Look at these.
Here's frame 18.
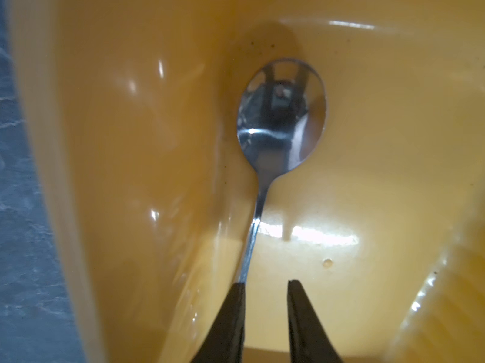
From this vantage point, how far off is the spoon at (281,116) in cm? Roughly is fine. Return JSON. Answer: {"estimate_cm": 8}
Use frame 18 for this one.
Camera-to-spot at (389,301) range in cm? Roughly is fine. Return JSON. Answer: {"estimate_cm": 12}
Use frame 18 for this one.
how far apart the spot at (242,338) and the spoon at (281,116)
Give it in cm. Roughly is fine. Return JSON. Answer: {"estimate_cm": 9}
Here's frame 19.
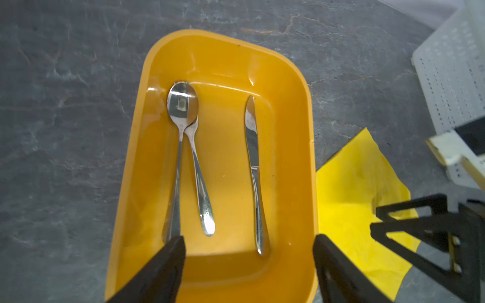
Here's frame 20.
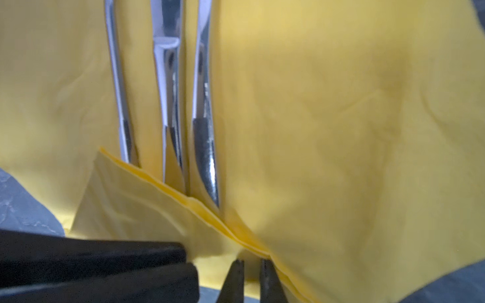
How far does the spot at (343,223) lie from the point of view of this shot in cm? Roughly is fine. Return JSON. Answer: {"estimate_cm": 8}
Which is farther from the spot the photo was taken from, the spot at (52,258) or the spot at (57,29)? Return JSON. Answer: {"estimate": "spot at (57,29)"}
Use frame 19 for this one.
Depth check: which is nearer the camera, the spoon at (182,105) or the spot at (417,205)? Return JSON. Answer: {"estimate": "spoon at (182,105)"}
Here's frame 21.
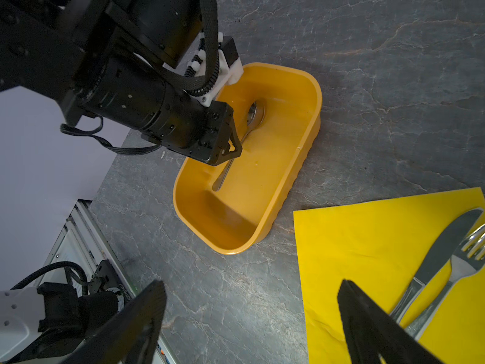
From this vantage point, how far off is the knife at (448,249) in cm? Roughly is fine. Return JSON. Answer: {"estimate_cm": 20}
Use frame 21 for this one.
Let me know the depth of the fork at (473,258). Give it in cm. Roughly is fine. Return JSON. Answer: {"estimate_cm": 19}
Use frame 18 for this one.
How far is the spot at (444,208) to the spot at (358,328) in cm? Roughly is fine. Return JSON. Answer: {"estimate_cm": 9}
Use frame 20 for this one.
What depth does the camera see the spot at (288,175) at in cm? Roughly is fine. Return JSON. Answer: {"estimate_cm": 8}
